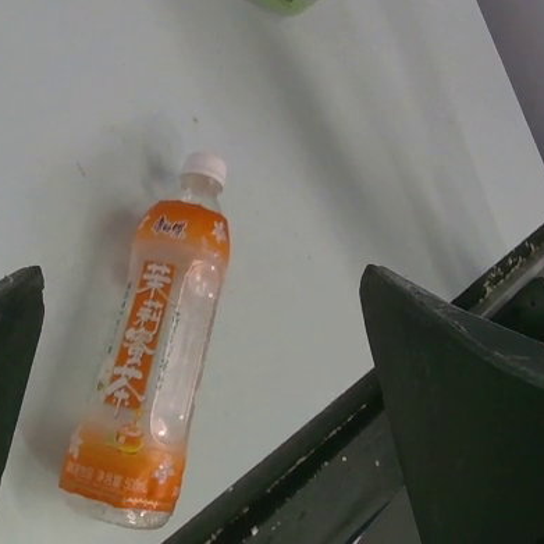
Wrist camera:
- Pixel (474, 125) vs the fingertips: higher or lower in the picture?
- Pixel (474, 125) is higher in the picture.
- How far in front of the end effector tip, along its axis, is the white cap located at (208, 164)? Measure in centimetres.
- The white cap located at (208, 164) is 17.4 centimetres ahead.
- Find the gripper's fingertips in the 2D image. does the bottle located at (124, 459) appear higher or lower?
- The bottle located at (124, 459) is lower in the 2D image.
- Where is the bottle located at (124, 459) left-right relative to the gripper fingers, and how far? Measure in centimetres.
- 4.0 centimetres to the left, more or less.
